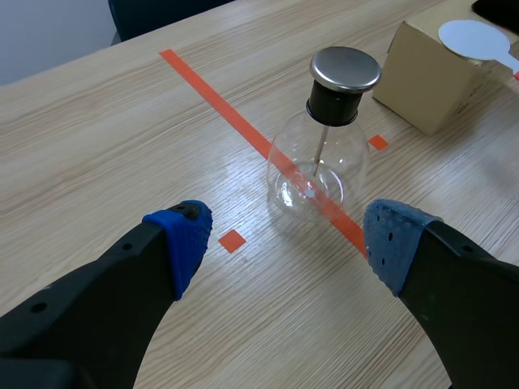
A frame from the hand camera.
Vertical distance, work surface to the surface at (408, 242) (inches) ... 7.6
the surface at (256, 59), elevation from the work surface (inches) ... 0.0
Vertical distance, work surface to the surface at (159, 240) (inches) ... 7.8
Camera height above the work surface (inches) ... 11.3
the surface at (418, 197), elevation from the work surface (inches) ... 0.0
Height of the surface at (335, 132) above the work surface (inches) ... 4.2
